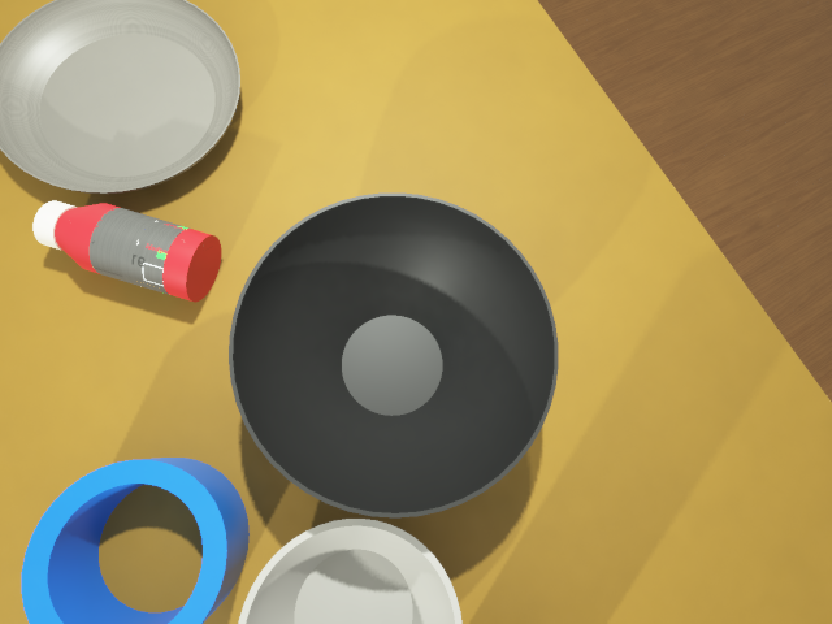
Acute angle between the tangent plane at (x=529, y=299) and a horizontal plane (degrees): 73°
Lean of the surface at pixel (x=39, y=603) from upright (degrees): 90°
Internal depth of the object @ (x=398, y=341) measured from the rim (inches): 3 in
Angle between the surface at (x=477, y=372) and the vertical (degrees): 42°
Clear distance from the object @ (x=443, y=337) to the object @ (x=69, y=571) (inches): 2 in
